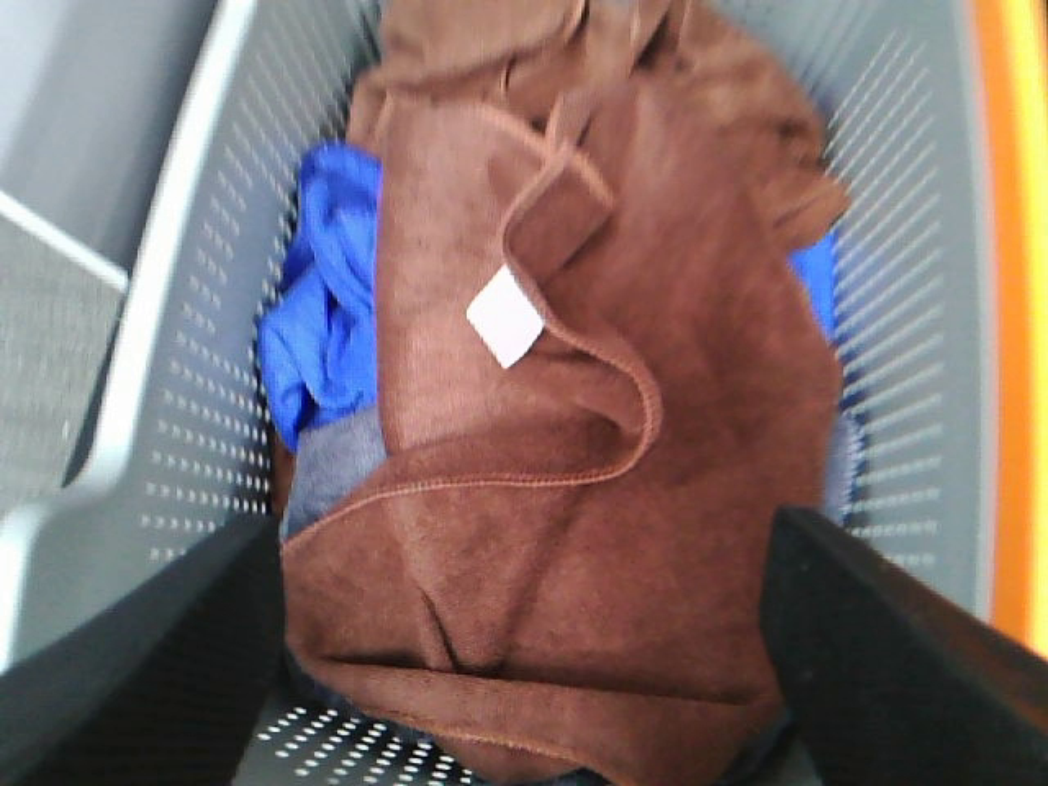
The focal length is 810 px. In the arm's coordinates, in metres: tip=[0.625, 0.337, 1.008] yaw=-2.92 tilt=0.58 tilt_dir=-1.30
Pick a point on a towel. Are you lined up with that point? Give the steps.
Towel: pixel (557, 490)
Going straight down, the gripper lands at: (524, 550)
Error right in the picture: about 0.012 m
Error up in the picture: about 0.021 m
Picture right, in the arm's axes = (cos(yaw), sin(yaw)) = (cos(-2.92), sin(-2.92)) = (-0.976, -0.220)
Picture up, in the arm's axes = (-sin(yaw), cos(yaw)) = (0.220, -0.976)
Move = error right * picture right + error up * picture up = 0.012 * (-0.976, -0.220) + 0.021 * (0.220, -0.976) = (-0.007, -0.023) m
Target = tip + move = (0.625, 0.337) + (-0.007, -0.023) = (0.618, 0.314) m
Length of the move = sqrt((-0.007)^2 + (-0.023)^2) = 0.024 m
Lined up (within 0.02 m)? 0.024 >= 0.02, so no
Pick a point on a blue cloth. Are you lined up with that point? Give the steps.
Blue cloth: pixel (328, 313)
Going straight down, the gripper lands at: (524, 550)
Error right in the picture: about -0.087 m
Error up in the picture: about 0.101 m
Picture right, in the arm's axes = (cos(yaw), sin(yaw)) = (cos(-2.92), sin(-2.92)) = (-0.976, -0.220)
Picture up, in the arm's axes = (-sin(yaw), cos(yaw)) = (0.220, -0.976)
Move = error right * picture right + error up * picture up = -0.087 * (-0.976, -0.220) + 0.101 * (0.220, -0.976) = (0.107, -0.079) m
Target = tip + move = (0.625, 0.337) + (0.107, -0.079) = (0.732, 0.258) m
Length of the move = sqrt(0.107^2 + (-0.079)^2) = 0.133 m
Lined up (within 0.02 m)? 0.133 >= 0.02, so no
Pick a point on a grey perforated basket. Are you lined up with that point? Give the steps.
Grey perforated basket: pixel (197, 328)
Going straight down, the gripper lands at: (524, 550)
Error right in the picture: about -0.116 m
Error up in the picture: about 0.076 m
Picture right, in the arm's axes = (cos(yaw), sin(yaw)) = (cos(-2.92), sin(-2.92)) = (-0.976, -0.220)
Picture up, in the arm's axes = (-sin(yaw), cos(yaw)) = (0.220, -0.976)
Move = error right * picture right + error up * picture up = -0.116 * (-0.976, -0.220) + 0.076 * (0.220, -0.976) = (0.130, -0.049) m
Target = tip + move = (0.625, 0.337) + (0.130, -0.049) = (0.755, 0.288) m
Length of the move = sqrt(0.130^2 + (-0.049)^2) = 0.139 m
Lined up (within 0.02 m)? 0.139 >= 0.02, so no
